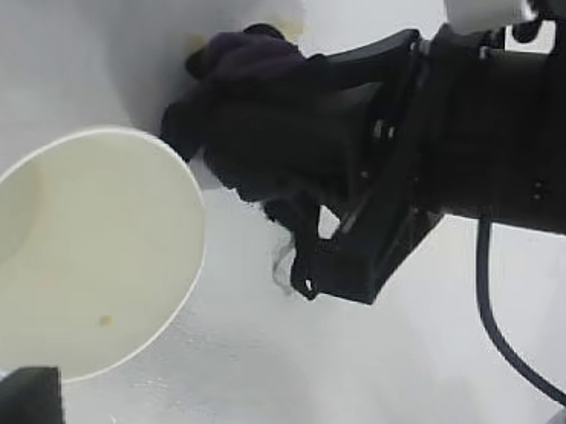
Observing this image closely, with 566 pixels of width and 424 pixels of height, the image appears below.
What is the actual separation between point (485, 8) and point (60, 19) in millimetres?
142

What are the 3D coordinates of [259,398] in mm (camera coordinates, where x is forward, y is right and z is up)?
(381, -11, -91)

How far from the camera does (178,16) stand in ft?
0.993

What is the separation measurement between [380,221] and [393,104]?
0.141 ft

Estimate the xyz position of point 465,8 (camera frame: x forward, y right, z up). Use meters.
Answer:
(0.212, 0.049, 0.055)

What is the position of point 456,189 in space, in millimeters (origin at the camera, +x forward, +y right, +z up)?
(241, 54, 7)

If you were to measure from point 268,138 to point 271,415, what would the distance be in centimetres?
18.0

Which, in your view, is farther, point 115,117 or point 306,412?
point 306,412

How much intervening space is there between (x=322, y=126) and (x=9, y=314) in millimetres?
107

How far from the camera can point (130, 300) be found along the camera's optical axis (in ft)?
0.749

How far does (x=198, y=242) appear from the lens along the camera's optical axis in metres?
0.222

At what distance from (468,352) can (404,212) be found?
32.8cm

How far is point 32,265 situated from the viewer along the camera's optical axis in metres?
0.258

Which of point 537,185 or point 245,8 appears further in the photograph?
point 245,8

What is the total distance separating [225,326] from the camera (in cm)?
35.5

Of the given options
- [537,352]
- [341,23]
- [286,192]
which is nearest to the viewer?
[286,192]

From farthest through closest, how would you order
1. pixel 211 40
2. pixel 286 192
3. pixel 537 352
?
pixel 537 352
pixel 211 40
pixel 286 192

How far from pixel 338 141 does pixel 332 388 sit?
0.704 ft

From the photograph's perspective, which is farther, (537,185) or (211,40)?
(211,40)

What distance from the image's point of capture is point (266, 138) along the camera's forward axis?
0.262 m

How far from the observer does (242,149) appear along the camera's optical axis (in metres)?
0.269

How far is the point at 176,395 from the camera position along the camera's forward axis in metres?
0.341

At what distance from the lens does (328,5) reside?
36.1cm
